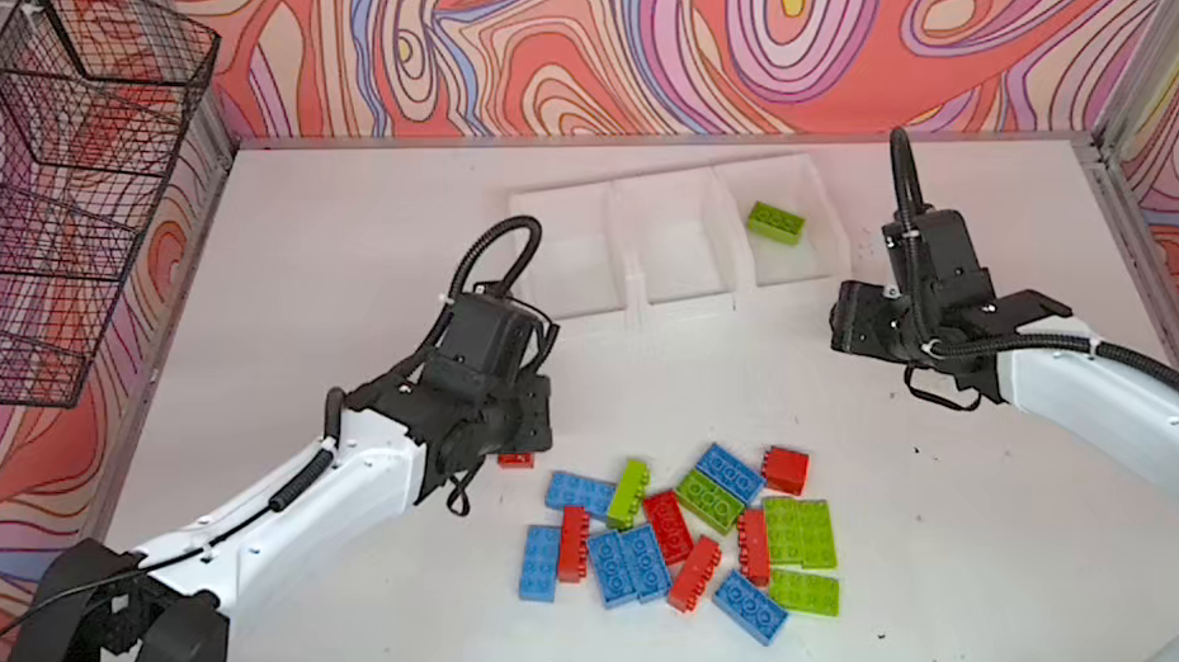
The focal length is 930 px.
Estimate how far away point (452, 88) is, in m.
1.217
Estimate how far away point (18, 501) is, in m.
0.857
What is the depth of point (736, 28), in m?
1.164
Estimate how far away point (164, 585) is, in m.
0.445
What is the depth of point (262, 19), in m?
1.132
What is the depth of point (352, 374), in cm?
64.4
